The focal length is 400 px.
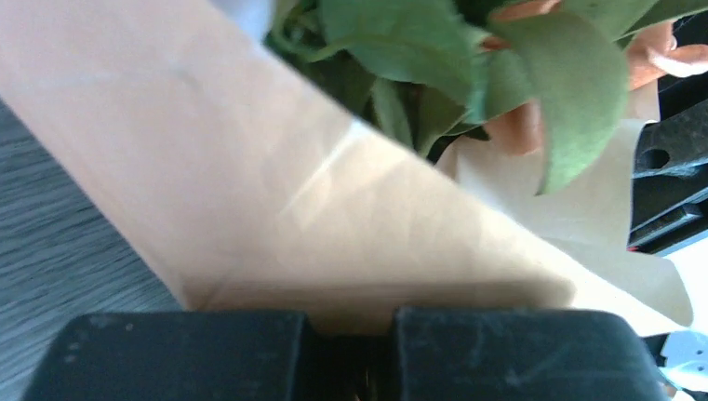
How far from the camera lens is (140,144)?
0.210ft

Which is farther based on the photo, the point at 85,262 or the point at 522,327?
the point at 85,262

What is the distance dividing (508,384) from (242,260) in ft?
0.156

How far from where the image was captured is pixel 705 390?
45.4cm

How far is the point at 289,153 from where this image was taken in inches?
2.42

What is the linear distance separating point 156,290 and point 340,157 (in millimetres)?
79

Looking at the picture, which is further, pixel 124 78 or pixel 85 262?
pixel 85 262

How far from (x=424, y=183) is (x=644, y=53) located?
4.53 inches

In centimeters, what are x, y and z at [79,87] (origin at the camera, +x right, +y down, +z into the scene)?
(-4.3, -1.8, 6.3)

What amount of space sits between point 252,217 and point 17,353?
74 mm

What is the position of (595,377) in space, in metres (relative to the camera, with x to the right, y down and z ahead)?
(0.019, 0.014, 0.030)

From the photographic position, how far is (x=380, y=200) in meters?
0.063

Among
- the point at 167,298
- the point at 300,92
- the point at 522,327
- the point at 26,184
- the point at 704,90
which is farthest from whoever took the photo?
the point at 704,90

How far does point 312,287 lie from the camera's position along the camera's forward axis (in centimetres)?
6.7

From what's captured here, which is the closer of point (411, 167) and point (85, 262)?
point (411, 167)

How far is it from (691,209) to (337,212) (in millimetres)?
162

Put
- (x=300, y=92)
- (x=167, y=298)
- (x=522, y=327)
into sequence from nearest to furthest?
(x=522, y=327)
(x=300, y=92)
(x=167, y=298)

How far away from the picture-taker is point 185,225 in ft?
0.220

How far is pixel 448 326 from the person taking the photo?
0.108ft

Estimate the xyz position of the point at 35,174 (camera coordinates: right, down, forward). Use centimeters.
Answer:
(-6.5, -0.5, 8.4)

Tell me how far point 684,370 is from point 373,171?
23.49 inches

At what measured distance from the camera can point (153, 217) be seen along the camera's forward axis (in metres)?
0.068

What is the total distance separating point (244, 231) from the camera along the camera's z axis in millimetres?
65
